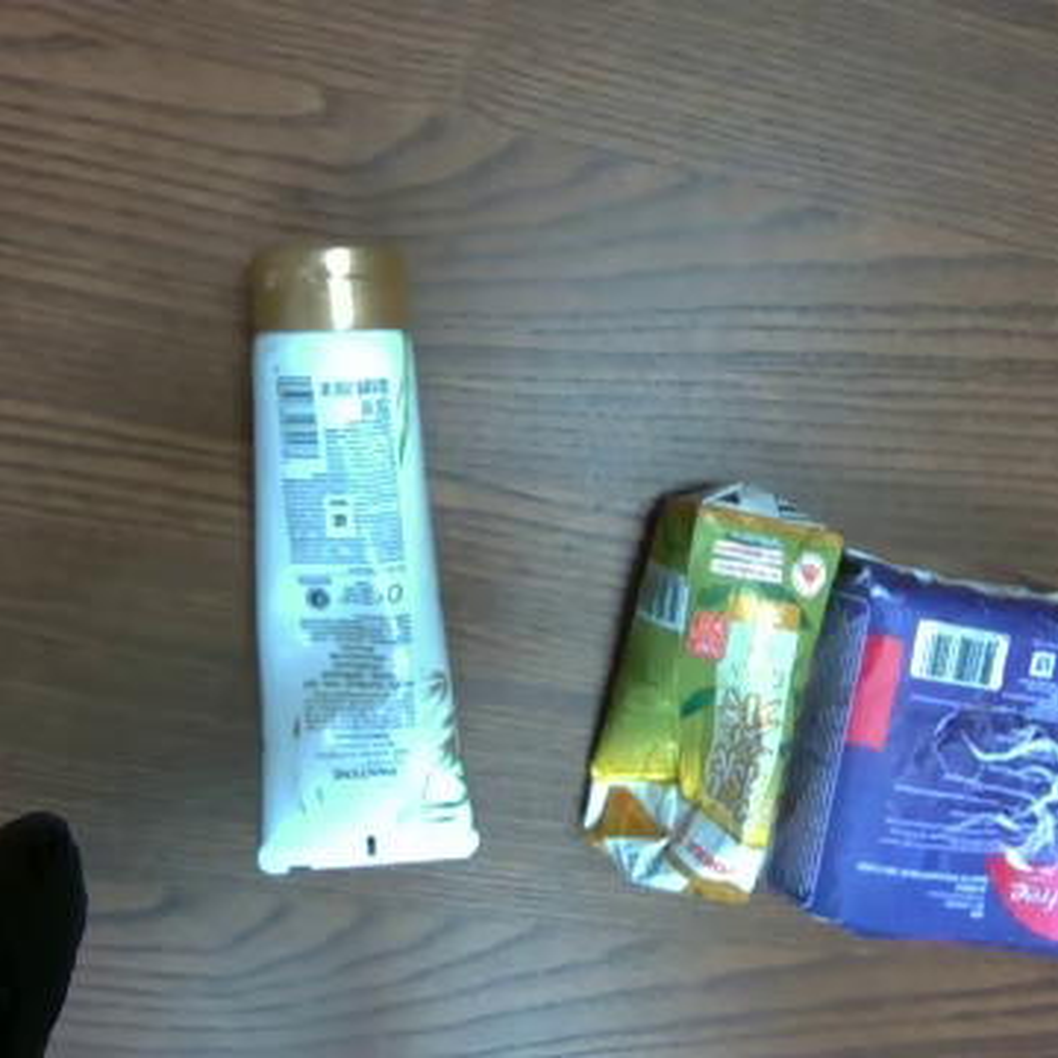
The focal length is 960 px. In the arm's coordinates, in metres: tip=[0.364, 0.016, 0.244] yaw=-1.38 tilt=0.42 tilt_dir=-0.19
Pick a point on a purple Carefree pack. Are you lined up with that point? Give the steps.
Purple Carefree pack: pixel (994, 692)
Where the gripper would land: (447, 576)
Gap right in the image ≈ 0.178 m
Gap up in the image ≈ -0.033 m
Image right, in the arm's axes = (cos(yaw), sin(yaw)) = (cos(-1.38), sin(-1.38)) = (0.190, -0.982)
Image up, in the arm's axes = (-sin(yaw), cos(yaw)) = (0.982, 0.190)
Move = gap right * image right + gap up * image up = 0.178 * (0.190, -0.982) + (-0.033) * (0.982, 0.190) = (0.001, -0.181) m
New position = tip + move = (0.364, 0.016) + (0.001, -0.181) = (0.365, -0.165) m
Length of the move = sqrt(0.001^2 + (-0.181)^2) = 0.181 m
Lined up (within 0.02 m)? 0.181 >= 0.02, so no
